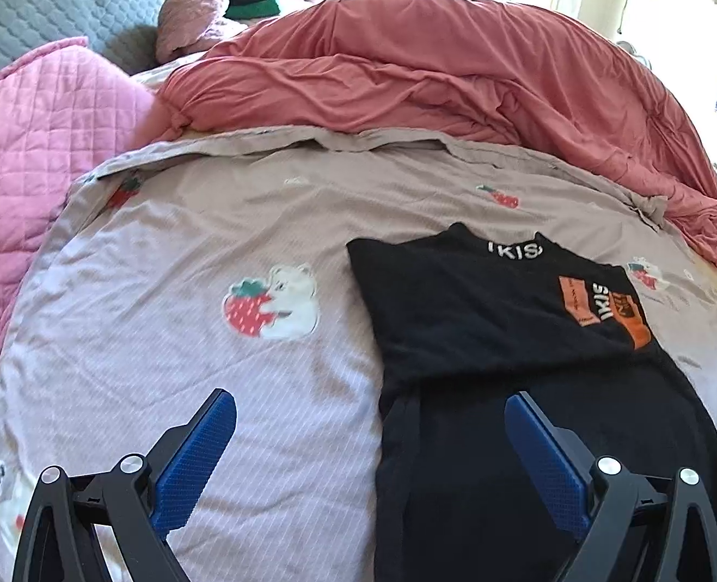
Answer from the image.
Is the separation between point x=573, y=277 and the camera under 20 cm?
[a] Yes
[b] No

[b] No

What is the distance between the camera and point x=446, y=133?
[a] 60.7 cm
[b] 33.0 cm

[a] 60.7 cm

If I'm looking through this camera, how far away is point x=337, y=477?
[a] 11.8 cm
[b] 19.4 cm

[b] 19.4 cm

